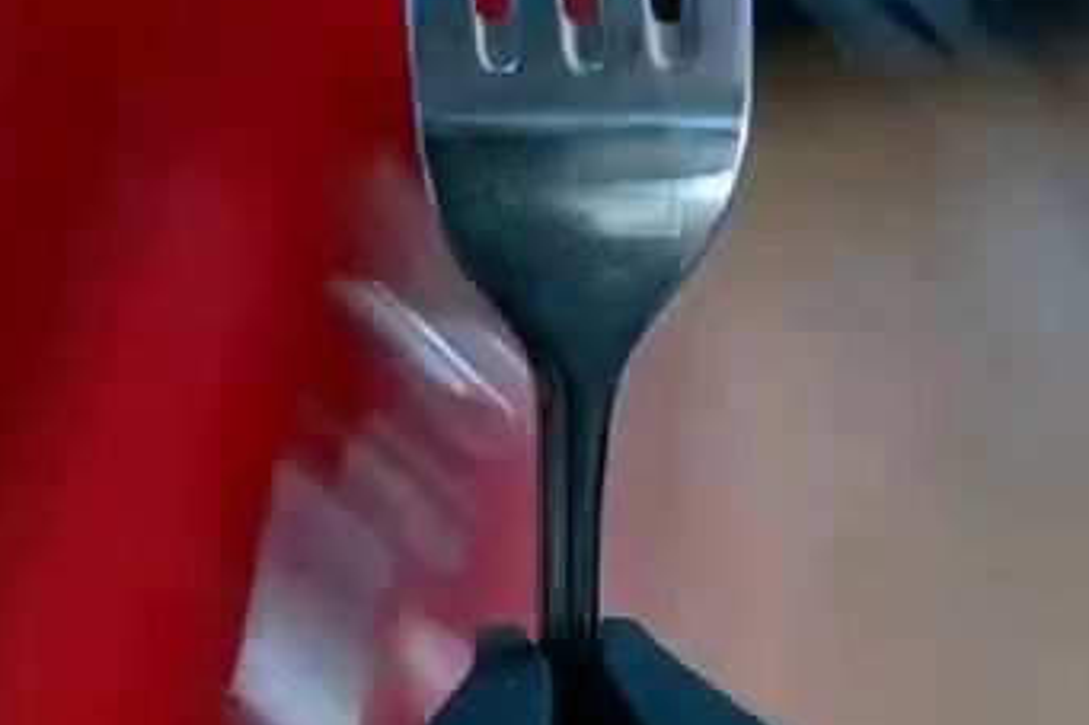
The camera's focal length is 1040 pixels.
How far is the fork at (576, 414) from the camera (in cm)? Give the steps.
True size ≈ 5.8 cm
Edge pixels: (576, 23), (576, 653)
Size in pixels = 653 - 23 = 630 px
Distance = focal length × true size / size in pixels = 1040 × 5.8 / 630 = 9.6 cm
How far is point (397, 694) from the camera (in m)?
0.272
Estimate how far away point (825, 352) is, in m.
0.315
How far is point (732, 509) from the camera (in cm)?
29.4
